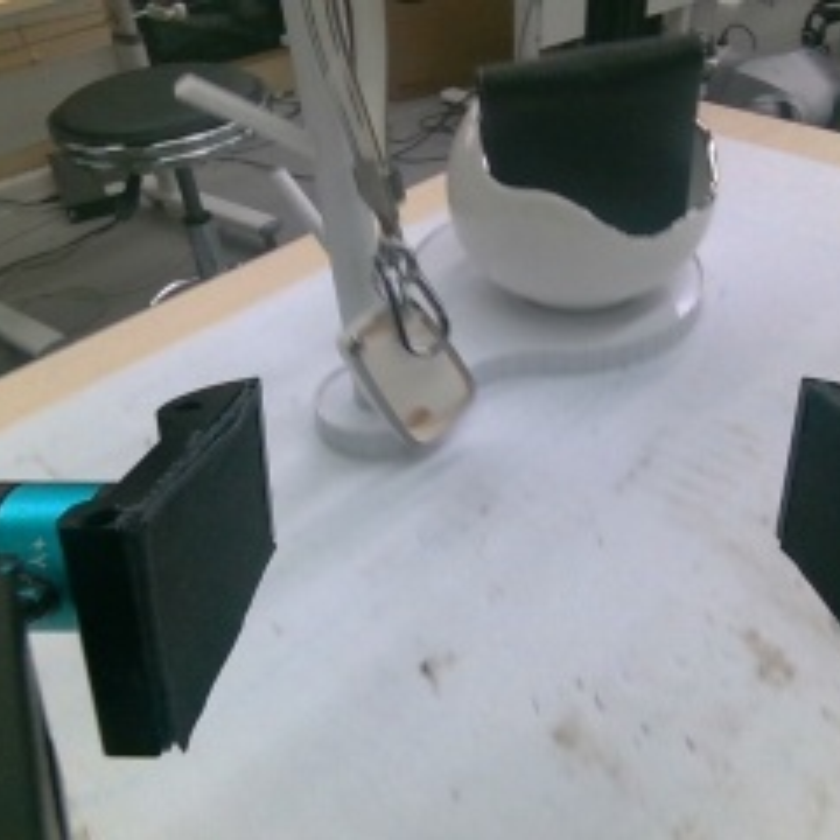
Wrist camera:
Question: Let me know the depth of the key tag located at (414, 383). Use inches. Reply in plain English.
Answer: 12.8 in or so.

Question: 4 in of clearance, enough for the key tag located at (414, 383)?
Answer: Yes

